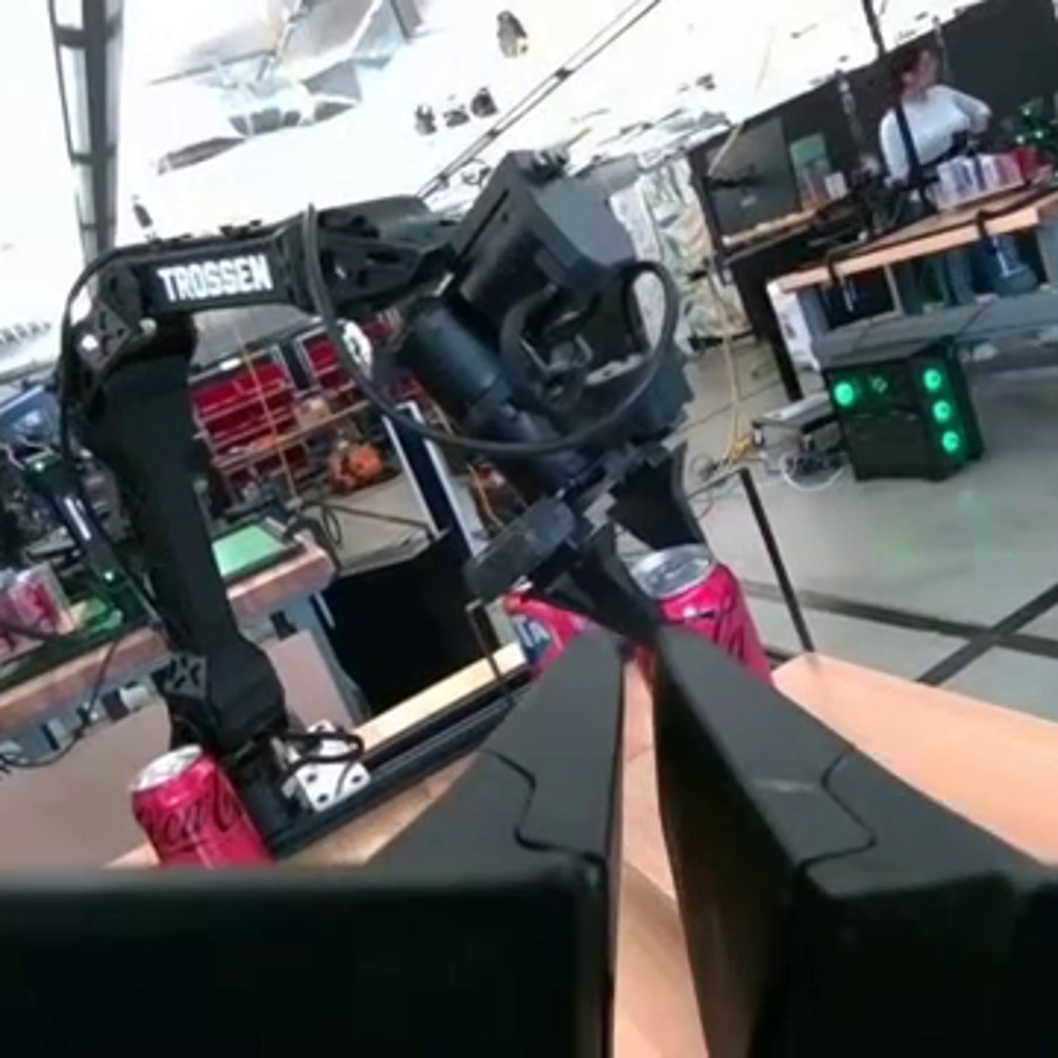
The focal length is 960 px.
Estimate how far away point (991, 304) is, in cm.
373.0
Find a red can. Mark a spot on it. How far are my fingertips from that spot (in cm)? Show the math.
Where the fingertips would meet: at (633, 688), depth ≈ 10.9 cm
Red can: at (186, 809), depth ≈ 66.7 cm
Forward = object depth − fingertip depth = 66.7 − 10.9 = 55.8 cm
Right of the fingertips ≈ -25.9 cm
Down from the fingertips ≈ 18.1 cm
Total distance = √(forward² + right² + down²) = √(55.8² + (-25.9)² + 18.1²) = 64.1 cm
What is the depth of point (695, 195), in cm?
516.7
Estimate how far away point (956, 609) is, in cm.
272.2
